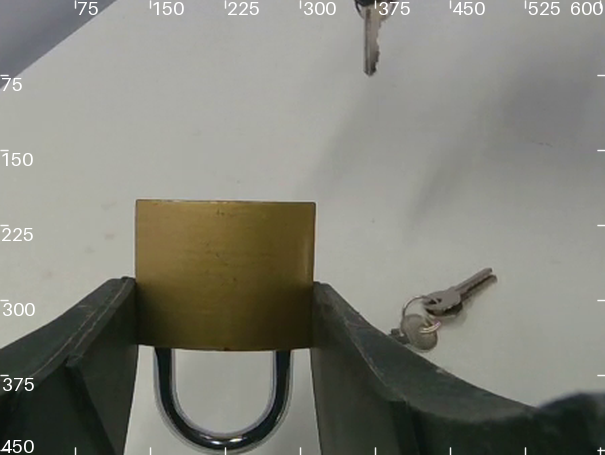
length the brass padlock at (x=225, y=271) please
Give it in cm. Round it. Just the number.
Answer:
7
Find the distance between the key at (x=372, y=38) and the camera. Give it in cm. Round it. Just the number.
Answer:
22
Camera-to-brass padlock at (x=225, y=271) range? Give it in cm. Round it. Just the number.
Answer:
14
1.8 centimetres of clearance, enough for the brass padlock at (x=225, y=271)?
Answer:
nope
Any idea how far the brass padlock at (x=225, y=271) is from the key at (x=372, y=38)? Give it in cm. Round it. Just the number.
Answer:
14
